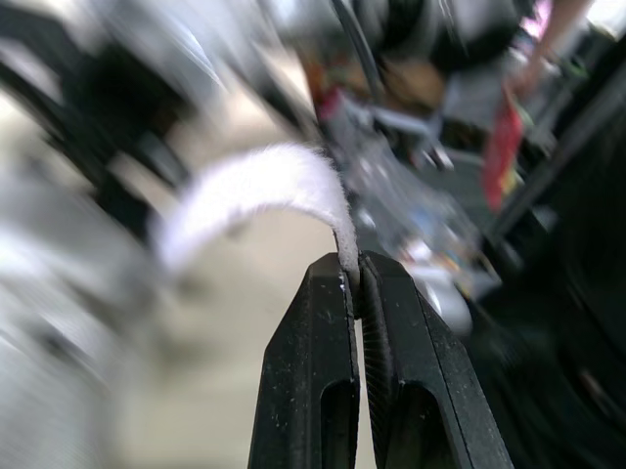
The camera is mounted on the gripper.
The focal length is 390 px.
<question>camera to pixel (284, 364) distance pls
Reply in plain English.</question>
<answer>2.4in from the camera.</answer>
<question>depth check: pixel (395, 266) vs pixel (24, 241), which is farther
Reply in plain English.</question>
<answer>Pixel (24, 241), it's more distant.</answer>
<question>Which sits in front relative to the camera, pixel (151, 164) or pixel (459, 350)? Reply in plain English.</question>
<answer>Pixel (459, 350), I think.</answer>
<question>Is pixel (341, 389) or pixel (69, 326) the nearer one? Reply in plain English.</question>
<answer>Pixel (341, 389) is closest.</answer>
